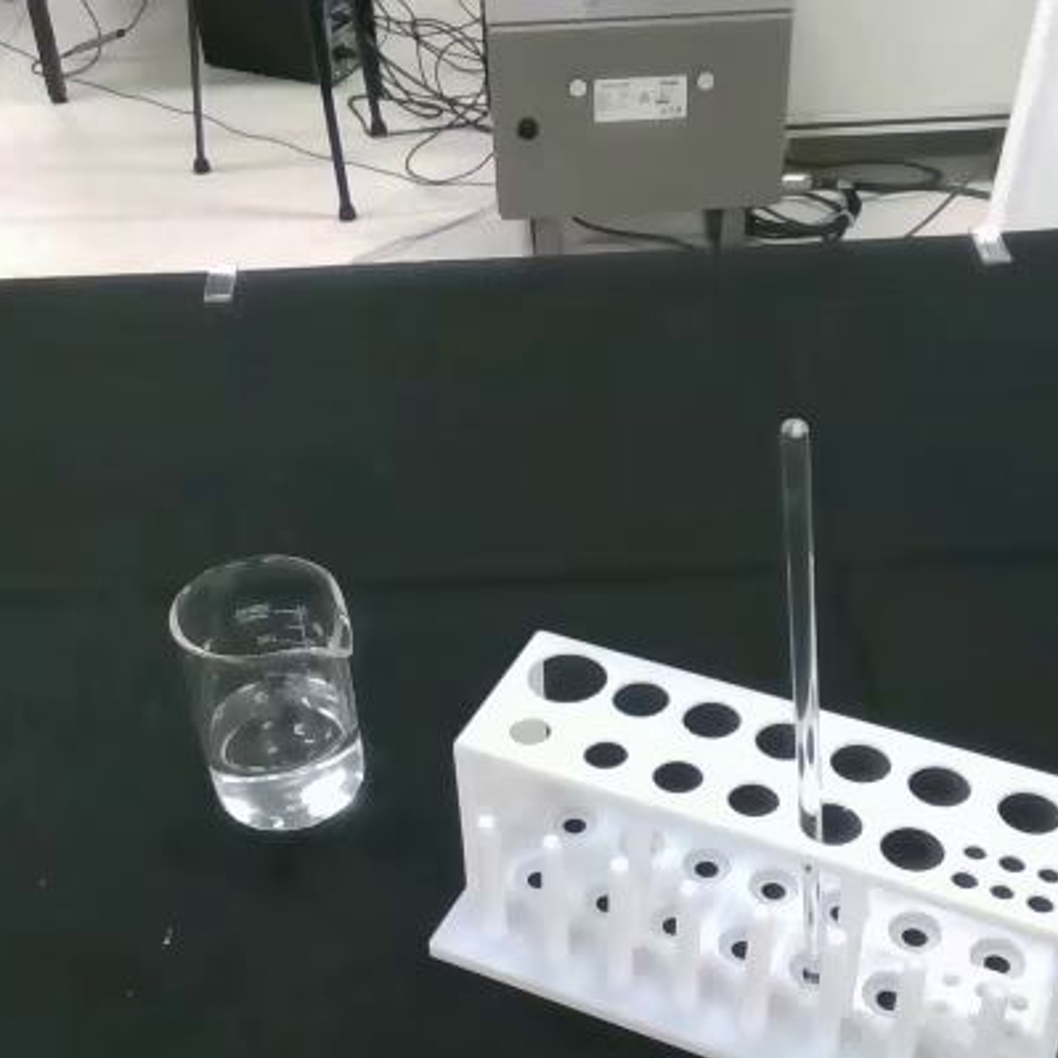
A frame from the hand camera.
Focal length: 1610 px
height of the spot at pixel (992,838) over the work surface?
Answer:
It's 91 mm up.
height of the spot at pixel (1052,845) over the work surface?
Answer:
It's 91 mm up.
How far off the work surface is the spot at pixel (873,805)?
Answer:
Its height is 91 mm.
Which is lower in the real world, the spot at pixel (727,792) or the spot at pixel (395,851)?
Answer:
The spot at pixel (395,851) is lower.
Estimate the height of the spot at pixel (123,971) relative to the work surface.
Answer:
It's 0 mm up.
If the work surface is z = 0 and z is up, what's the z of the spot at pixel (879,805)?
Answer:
Its height is 91 mm.
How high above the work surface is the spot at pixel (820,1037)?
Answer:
Its height is 16 mm.
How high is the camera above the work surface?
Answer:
The camera is at 499 mm.
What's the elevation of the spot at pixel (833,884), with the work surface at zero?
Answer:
Its height is 75 mm.
